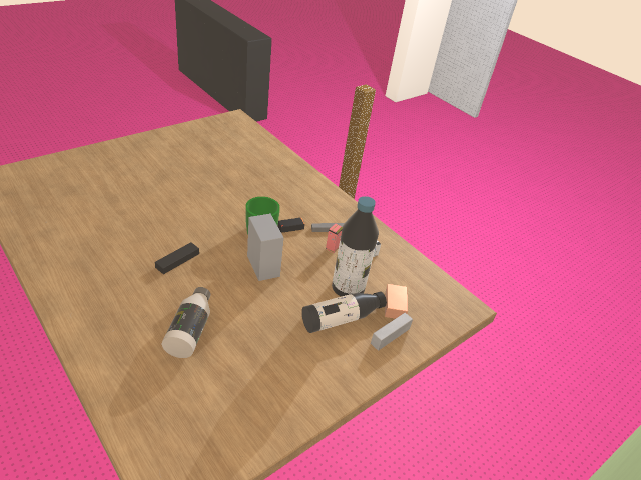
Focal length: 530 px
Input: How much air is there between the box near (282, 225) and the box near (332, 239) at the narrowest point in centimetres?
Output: ~7.1 cm
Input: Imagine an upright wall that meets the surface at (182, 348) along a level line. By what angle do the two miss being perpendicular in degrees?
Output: ~90°
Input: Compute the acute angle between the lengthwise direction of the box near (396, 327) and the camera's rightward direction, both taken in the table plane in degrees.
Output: ~41°
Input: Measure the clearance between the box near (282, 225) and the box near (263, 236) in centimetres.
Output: ~7.0 cm
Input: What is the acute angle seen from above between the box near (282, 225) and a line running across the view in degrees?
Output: ~21°
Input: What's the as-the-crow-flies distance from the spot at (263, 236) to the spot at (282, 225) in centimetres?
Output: ~17.1 cm
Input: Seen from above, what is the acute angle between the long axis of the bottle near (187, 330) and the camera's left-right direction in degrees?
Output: ~81°
